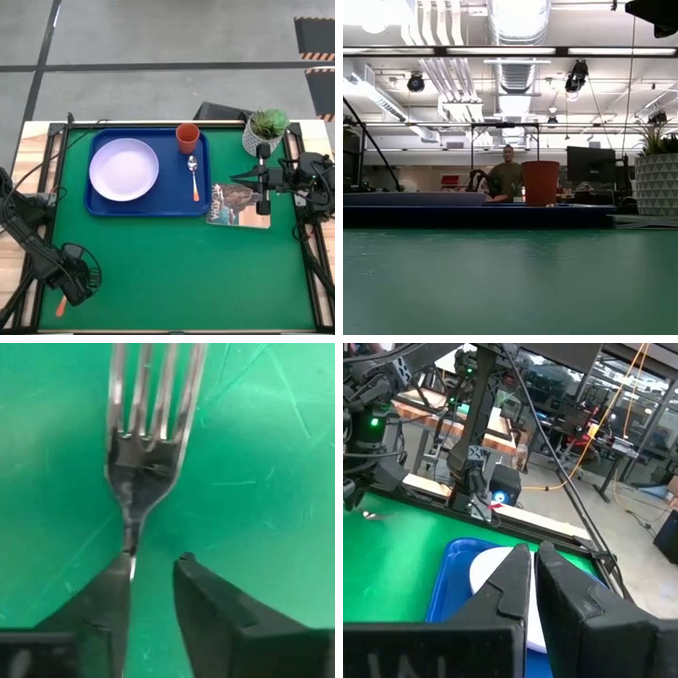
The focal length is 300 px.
Lateral offset, tool tip to the fork at (x=143, y=469)?
3 mm to the left
Am I supposed to move up or down in my camera frame to point at the fork at (x=143, y=469)?
A. down B. up
B. up
how far do the fingers have to go forward to get to the fork at (x=143, y=469)
A. 26 mm B. 15 mm
B. 15 mm
